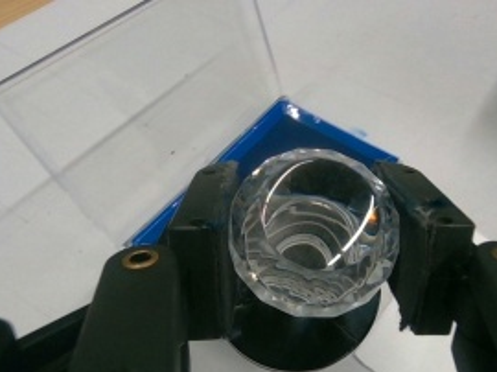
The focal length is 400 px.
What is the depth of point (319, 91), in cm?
28.5
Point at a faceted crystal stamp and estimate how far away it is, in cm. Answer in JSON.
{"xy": [313, 231], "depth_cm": 10.1}
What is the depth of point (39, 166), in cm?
23.1
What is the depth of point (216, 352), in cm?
18.2
